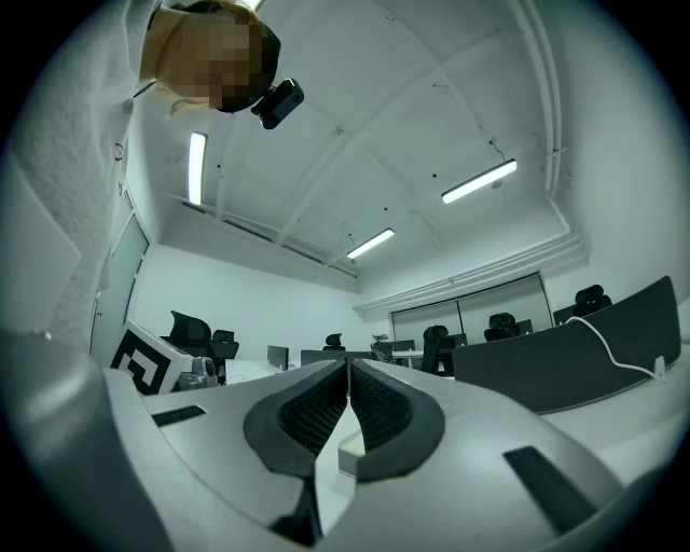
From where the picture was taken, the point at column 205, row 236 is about 250 cm away.
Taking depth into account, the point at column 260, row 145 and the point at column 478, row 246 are 403 cm apart.
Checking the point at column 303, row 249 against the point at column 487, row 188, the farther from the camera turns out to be the point at column 303, row 249.
